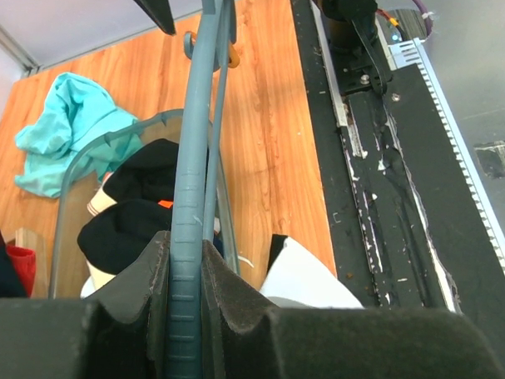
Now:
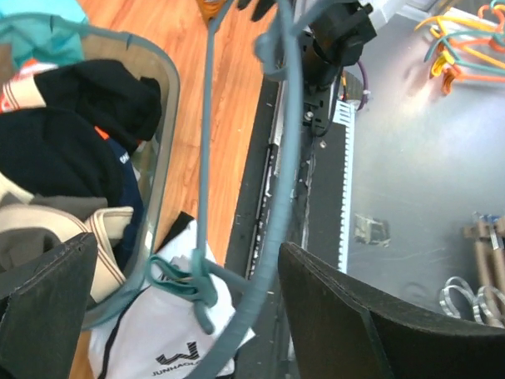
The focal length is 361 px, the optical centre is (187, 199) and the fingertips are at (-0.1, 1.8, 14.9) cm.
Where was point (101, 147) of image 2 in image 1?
[168, 216]
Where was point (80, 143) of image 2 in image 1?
[150, 221]
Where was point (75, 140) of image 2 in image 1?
[146, 220]
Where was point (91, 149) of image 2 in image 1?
[161, 221]
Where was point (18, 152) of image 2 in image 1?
[105, 250]
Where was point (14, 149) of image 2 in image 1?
[101, 249]
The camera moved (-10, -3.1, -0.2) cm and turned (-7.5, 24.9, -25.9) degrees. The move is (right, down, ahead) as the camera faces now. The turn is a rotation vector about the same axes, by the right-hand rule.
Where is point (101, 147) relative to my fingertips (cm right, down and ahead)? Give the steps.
Match in image 1: (168, 216)
Lens distortion: small
Without the rotation = (168, 216) rotated by (7.5, -24.9, 25.9) degrees = (6, 119)
Parallax in x = 6 - 101 = -95 px
Pixels from centre = 6 - 187 = -181 px
Depth = (focal length · move right - pixels from centre · move ahead) / parallax = (361 · (-10) - (-181) · (-0.2)) / (-95) = (-3610 - 36.2) / (-95) = -3646.2 / (-95) = 38.4 cm
Right of the camera ≈ -9.3 cm
Down from the camera ≈ -5.5 cm
Offset = (right, down, depth) - fingertips = (-9.3, -5.5, 38.4) - (-0.1, 1.8, 14.9) = (-9.2, -7.3, 23.5) cm
Between the fingers? no
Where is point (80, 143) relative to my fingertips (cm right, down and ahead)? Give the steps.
Match in image 1: (150, 221)
Lens distortion: small
Without the rotation = (150, 221) rotated by (7.5, -24.9, 25.9) degrees = (-18, 114)
Parallax in x = -18 - 80 = -98 px
Pixels from centre = -18 - 187 = -205 px
Depth = (focal length · move right - pixels from centre · move ahead) / parallax = (361 · (-10) - (-205) · (-0.2)) / (-98) = (-3610 - 41) / (-98) = -3651 / (-98) = 37.3 cm
Right of the camera = (x - centre x) · depth / focal length = (80 - 187) · 37.3 / 361 = -11.1 cm
Down from the camera = (y - centre y) · depth / focal length = (143 - 199) · 37.3 / 361 = -5.8 cm
Offset = (right, down, depth) - fingertips = (-11.1, -5.8, 37.3) - (-0.1, 1.8, 14.9) = (-11.0, -7.6, 22.4) cm
Between the fingers? no
